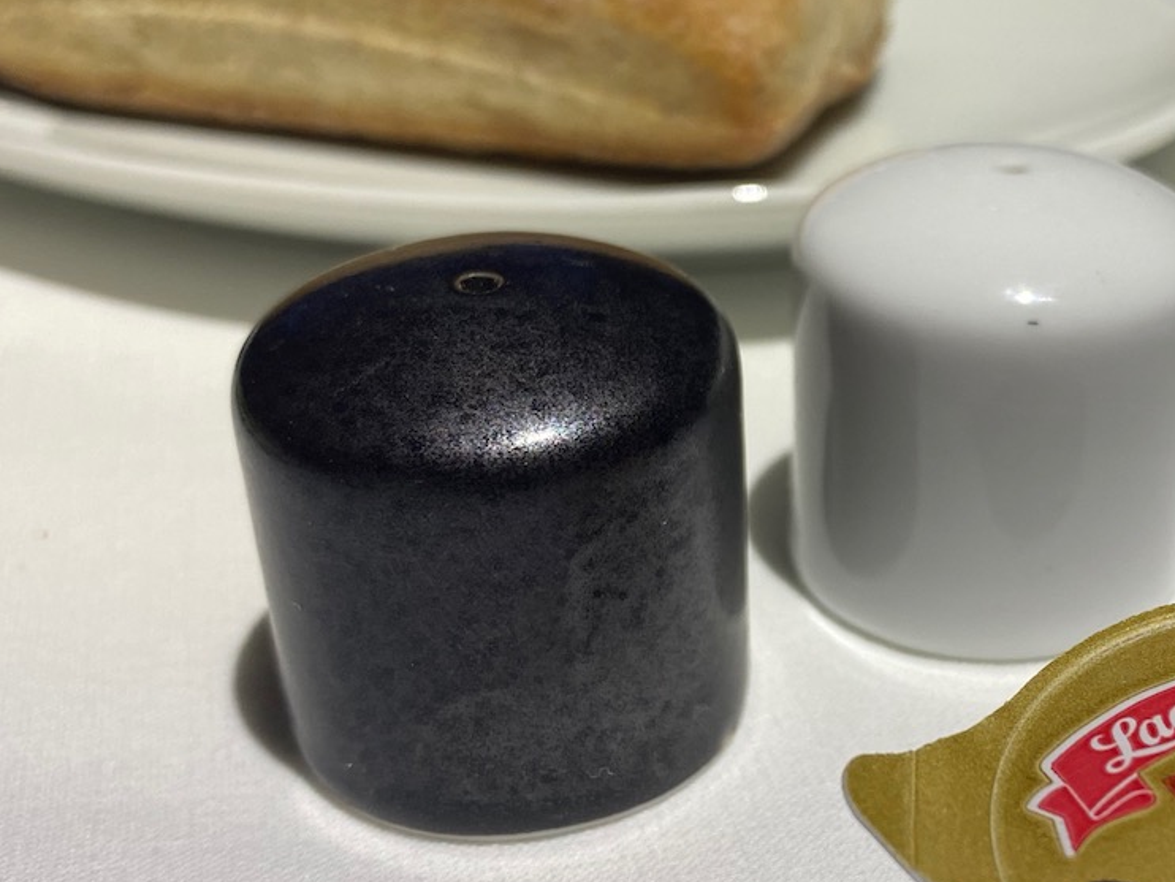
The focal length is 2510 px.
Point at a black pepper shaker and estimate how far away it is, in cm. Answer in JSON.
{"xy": [499, 526], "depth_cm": 16.3}
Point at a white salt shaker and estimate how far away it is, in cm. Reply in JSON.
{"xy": [993, 395], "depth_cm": 18.1}
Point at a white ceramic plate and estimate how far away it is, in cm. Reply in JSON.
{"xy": [922, 94], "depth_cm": 25.2}
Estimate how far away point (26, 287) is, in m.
0.231
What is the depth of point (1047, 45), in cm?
25.8
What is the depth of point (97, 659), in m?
0.188
